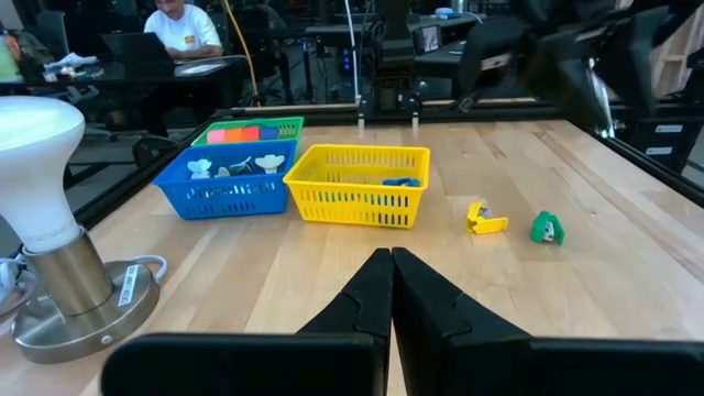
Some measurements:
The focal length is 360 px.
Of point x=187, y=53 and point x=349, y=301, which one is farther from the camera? point x=187, y=53
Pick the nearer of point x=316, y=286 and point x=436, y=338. point x=436, y=338
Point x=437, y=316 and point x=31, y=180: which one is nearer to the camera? point x=437, y=316
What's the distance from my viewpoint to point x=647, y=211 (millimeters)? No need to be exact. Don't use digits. three hundred eighty-nine millimetres
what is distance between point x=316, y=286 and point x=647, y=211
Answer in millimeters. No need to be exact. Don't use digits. three hundred seventy millimetres
